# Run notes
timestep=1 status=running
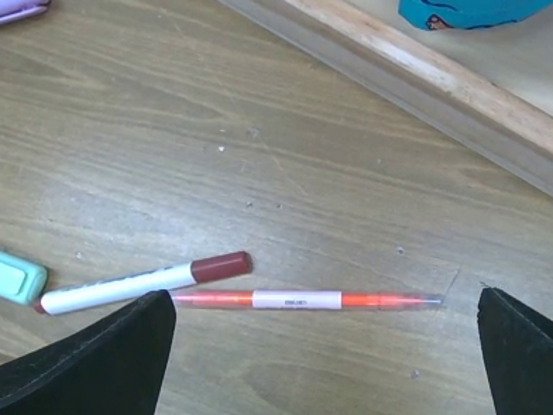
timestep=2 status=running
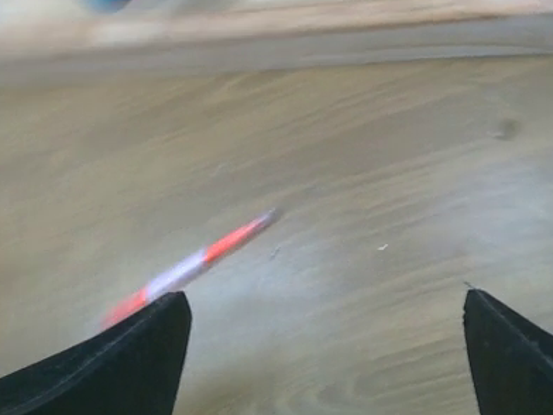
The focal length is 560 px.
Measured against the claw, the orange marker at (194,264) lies left.
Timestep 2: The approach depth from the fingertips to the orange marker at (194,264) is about 14.0 cm.
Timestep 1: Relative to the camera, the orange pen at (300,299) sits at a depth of 30.2 cm.
